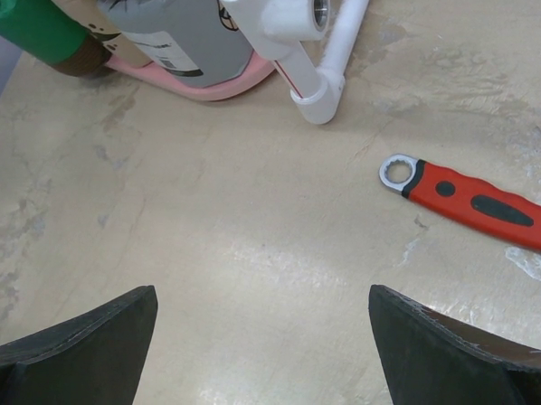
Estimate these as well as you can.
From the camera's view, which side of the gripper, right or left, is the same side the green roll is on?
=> left
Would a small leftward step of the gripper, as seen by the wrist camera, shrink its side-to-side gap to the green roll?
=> yes
